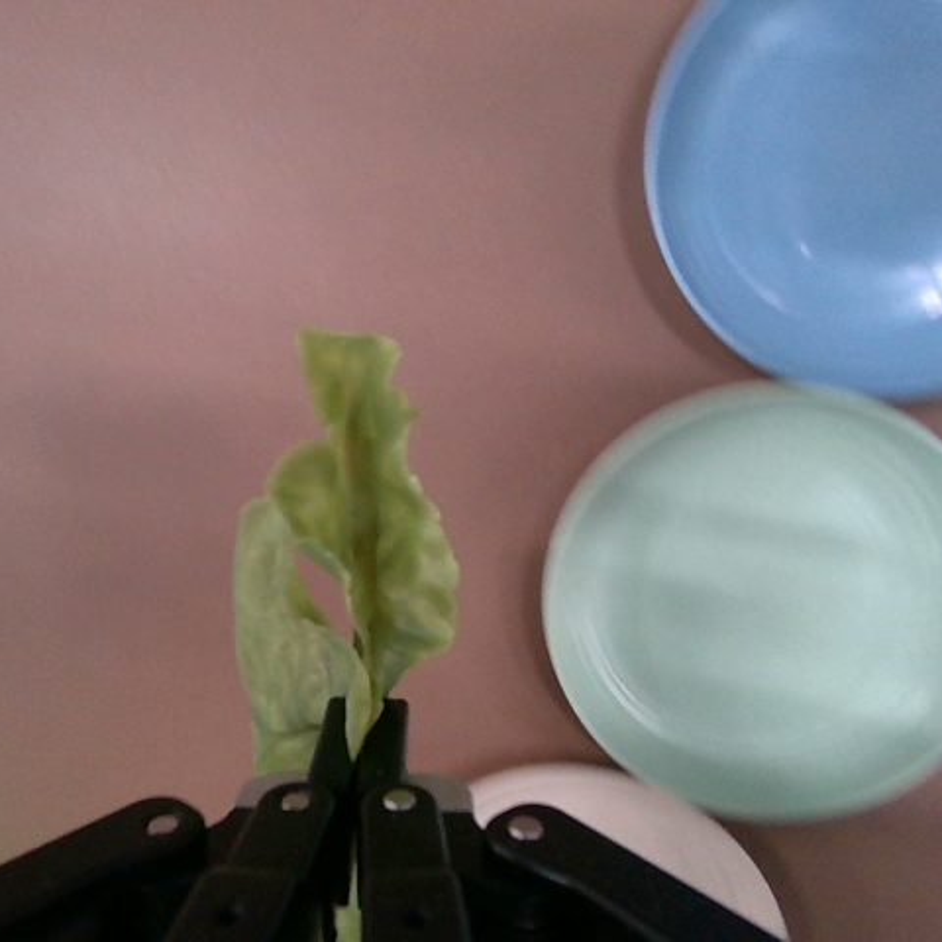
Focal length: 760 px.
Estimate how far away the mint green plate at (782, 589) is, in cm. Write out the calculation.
True span ≈ 19.5 cm
Edge pixels: (747, 817), (813, 392)
Apparent span = √((813 − 747)² + (817 − 392)²) = 430 px
Distance = focal length × true span ÷ apparent span = 760 × 19.5 ÷ 430 = 34.5 cm
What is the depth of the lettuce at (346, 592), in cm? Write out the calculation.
True span ≈ 7.8 cm
Edge pixels: (336, 335), (353, 754)
Apparent span = √((353 − 336)² + (754 − 335)²) = 419 px
Distance = focal length × true span ÷ apparent span = 760 × 7.8 ÷ 419 = 14.1 cm
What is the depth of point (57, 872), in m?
0.098
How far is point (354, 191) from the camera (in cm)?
36.2
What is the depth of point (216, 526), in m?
0.396
